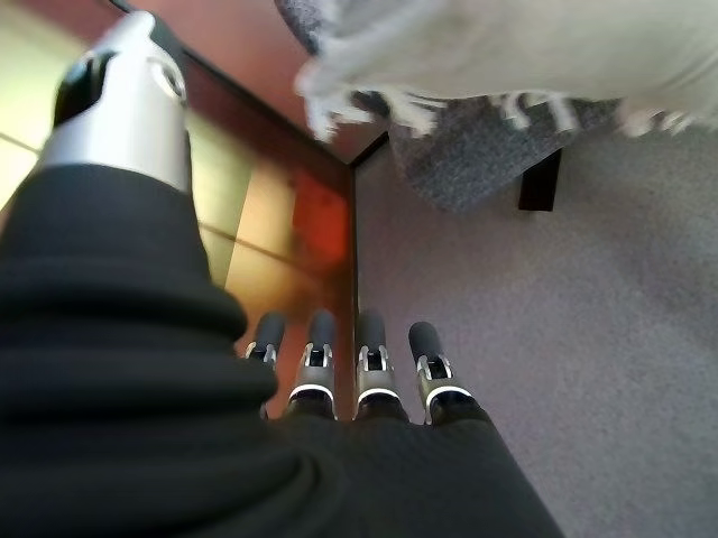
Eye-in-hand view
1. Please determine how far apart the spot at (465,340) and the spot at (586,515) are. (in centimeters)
33.2 cm
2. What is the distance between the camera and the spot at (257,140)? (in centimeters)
120.2 cm
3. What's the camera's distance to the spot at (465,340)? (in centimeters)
78.6 cm
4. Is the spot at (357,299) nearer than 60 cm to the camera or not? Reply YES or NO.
NO
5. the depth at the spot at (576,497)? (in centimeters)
54.5 cm
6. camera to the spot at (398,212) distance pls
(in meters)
1.149 m
